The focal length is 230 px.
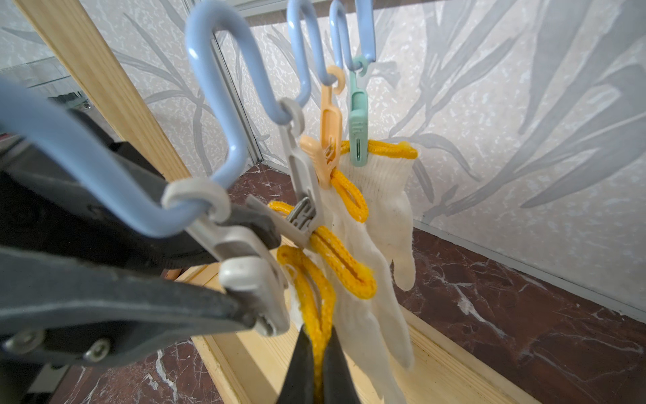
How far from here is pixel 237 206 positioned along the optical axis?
7.5 cm

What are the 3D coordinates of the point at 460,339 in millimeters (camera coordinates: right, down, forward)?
(210, 184, 328)

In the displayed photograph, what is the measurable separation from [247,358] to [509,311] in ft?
1.339

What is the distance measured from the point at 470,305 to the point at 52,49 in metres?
0.605

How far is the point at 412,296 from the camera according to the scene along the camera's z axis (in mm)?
381

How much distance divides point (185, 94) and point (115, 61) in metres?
0.384

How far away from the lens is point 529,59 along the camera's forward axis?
25.9 centimetres

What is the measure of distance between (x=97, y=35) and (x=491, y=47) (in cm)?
45.8

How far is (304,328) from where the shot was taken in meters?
0.088

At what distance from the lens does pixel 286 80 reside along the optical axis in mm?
525

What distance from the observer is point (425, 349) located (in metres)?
0.322

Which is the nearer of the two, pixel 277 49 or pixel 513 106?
pixel 513 106

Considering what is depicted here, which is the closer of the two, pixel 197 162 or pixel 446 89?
pixel 446 89

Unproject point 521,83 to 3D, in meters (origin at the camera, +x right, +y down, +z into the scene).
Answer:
(0.250, -0.136, 0.276)

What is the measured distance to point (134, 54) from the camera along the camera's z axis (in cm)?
51.9

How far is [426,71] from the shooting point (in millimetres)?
334

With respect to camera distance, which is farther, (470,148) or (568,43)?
(470,148)

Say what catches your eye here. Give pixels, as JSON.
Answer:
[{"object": "light-blue hanger", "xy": [216, 88]}, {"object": "grey clip", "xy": [251, 276]}]
